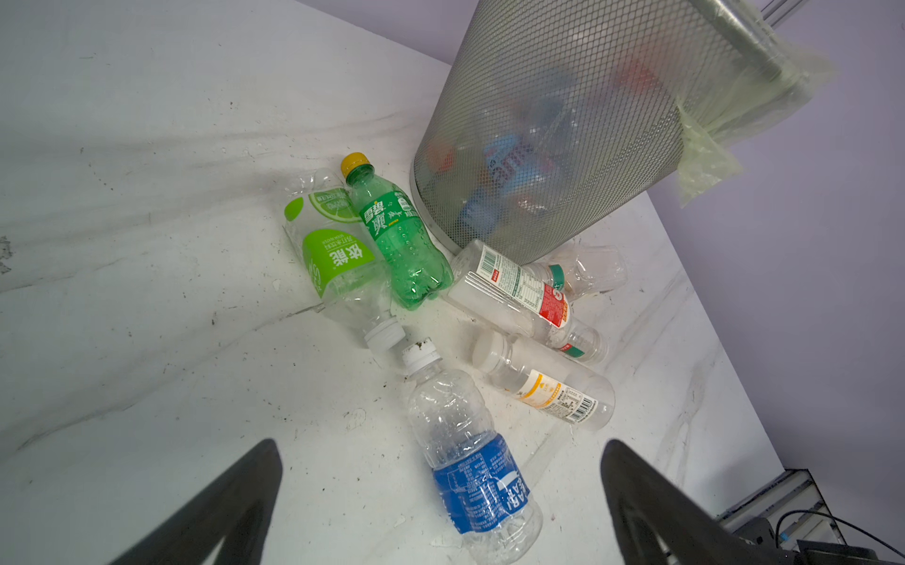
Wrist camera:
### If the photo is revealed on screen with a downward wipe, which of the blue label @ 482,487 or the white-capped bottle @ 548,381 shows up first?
the white-capped bottle

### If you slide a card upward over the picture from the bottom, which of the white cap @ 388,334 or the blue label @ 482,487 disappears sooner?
the blue label

